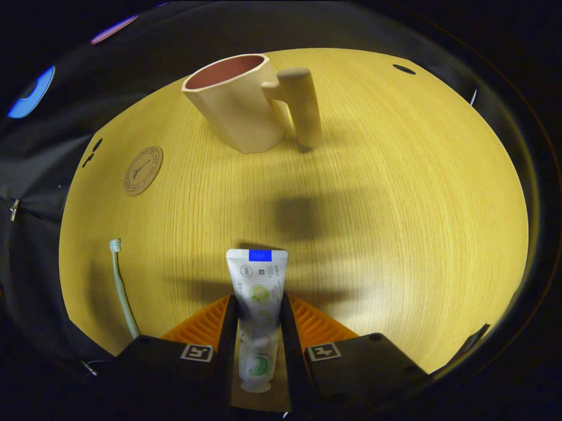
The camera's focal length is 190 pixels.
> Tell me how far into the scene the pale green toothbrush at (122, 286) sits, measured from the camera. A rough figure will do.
18 cm
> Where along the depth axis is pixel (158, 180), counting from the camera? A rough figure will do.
22 cm
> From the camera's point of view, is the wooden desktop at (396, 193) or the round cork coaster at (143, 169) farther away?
the round cork coaster
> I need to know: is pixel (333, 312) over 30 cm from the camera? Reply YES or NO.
NO
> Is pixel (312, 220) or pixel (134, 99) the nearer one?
pixel (312, 220)
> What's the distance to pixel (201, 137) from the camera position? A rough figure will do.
23 cm
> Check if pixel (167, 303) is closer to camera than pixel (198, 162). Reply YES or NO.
YES
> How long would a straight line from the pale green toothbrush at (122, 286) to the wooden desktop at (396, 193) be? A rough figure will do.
37 cm
